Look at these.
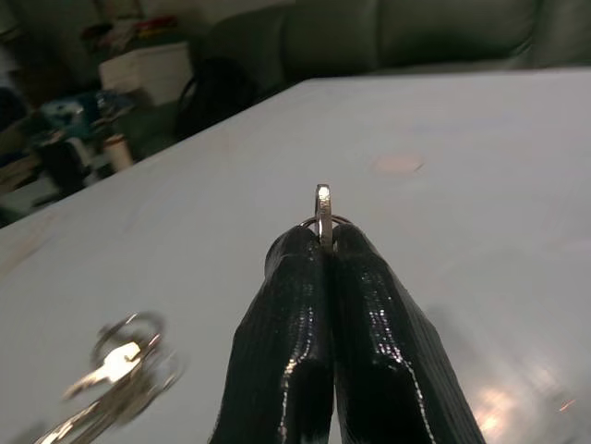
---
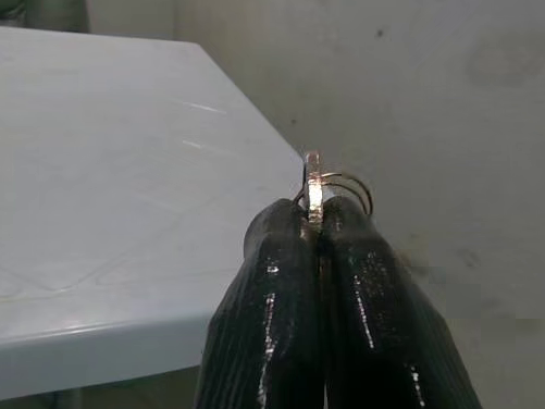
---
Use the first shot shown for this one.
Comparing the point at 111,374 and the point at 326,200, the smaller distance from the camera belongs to the point at 326,200.
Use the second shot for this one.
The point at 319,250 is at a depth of 0.081 m.
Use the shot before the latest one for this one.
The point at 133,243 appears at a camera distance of 0.343 m.
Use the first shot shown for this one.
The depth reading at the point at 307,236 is 0.084 m.
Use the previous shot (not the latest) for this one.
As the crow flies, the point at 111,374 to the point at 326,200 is 0.176 m.
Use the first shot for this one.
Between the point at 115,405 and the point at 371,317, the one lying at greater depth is the point at 115,405.
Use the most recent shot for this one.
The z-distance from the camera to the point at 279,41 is 0.832 m.
